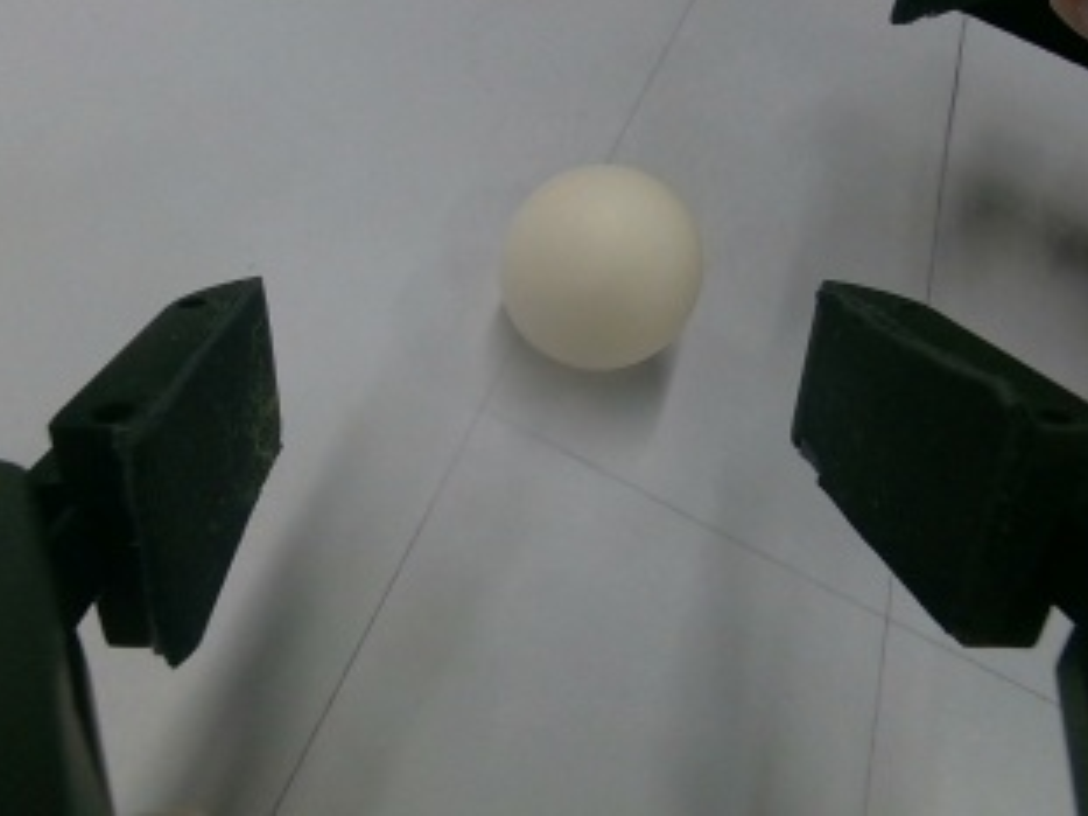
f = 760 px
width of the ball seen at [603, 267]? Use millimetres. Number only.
38
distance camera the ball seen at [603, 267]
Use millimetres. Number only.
135
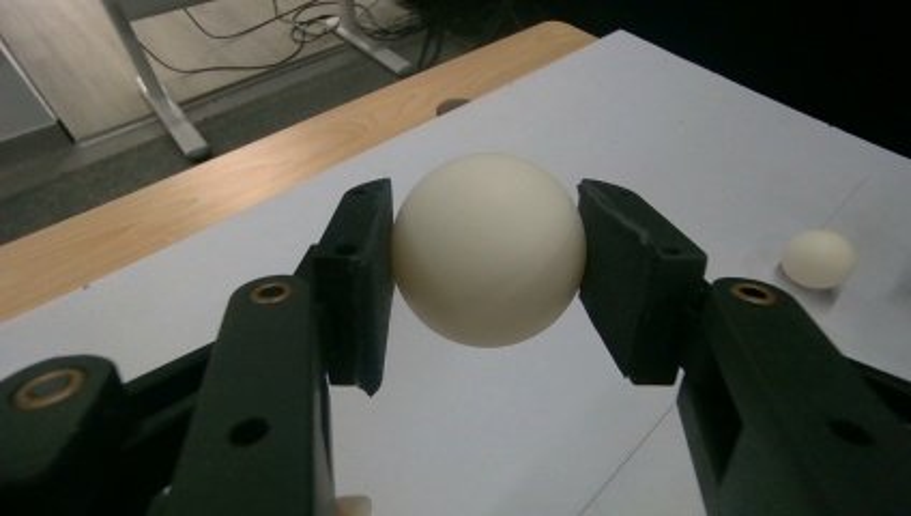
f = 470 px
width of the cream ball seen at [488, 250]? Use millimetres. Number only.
43
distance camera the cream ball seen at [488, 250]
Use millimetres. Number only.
96
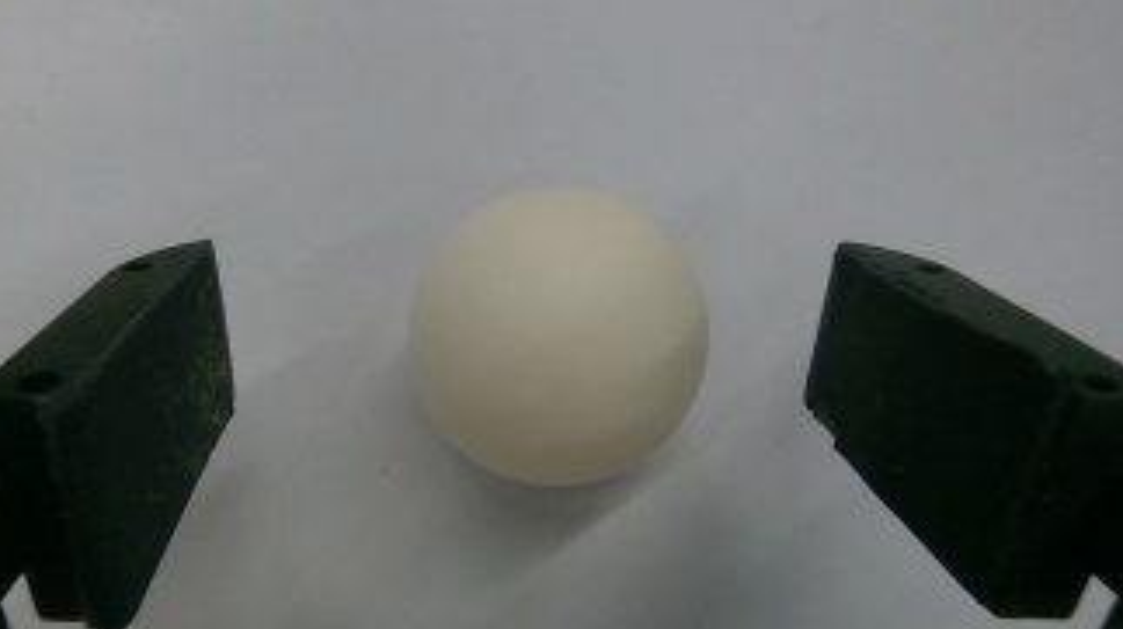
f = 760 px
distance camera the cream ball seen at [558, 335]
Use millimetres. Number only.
86
